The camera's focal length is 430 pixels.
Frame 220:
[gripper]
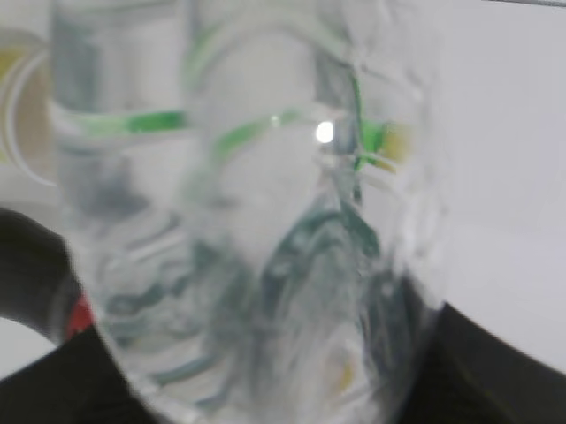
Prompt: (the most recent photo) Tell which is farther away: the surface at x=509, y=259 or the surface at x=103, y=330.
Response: The surface at x=509, y=259.

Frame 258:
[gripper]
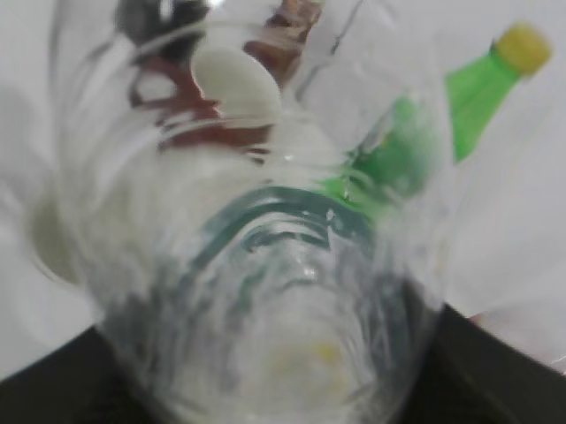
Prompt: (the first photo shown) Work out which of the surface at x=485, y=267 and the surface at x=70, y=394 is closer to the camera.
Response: The surface at x=70, y=394.

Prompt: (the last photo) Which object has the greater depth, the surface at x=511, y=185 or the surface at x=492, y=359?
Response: The surface at x=511, y=185.

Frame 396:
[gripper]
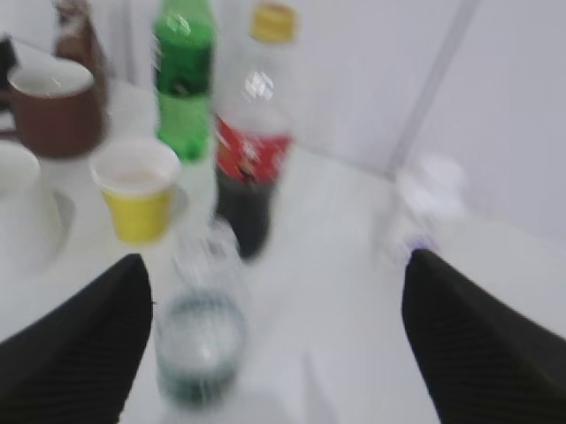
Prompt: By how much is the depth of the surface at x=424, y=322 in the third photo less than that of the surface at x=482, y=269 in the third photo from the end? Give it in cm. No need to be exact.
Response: 33 cm.

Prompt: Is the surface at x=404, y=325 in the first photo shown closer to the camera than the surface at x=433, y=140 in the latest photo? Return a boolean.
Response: True

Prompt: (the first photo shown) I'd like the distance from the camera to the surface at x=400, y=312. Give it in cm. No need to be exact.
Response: 9 cm.

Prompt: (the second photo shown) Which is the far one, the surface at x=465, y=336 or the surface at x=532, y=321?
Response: The surface at x=532, y=321.

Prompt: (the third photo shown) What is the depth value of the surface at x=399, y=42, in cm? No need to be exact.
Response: 50 cm.

